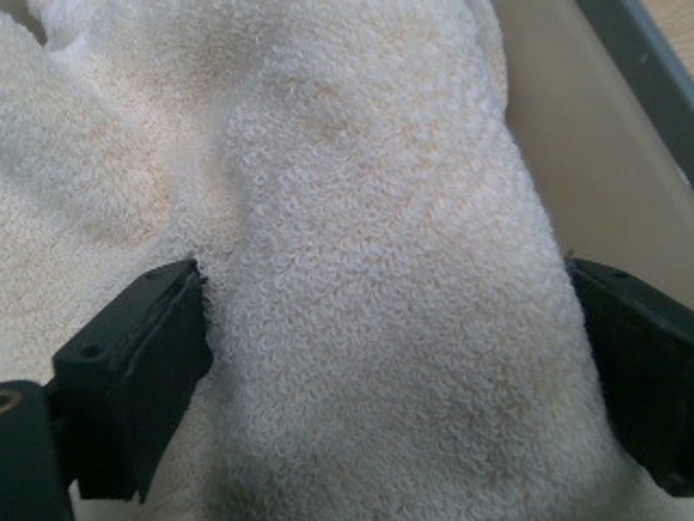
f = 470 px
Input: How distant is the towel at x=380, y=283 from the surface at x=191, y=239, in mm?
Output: about 37 mm
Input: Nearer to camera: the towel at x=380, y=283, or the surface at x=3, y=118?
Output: the towel at x=380, y=283
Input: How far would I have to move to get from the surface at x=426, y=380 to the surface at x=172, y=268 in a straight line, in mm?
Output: about 48 mm
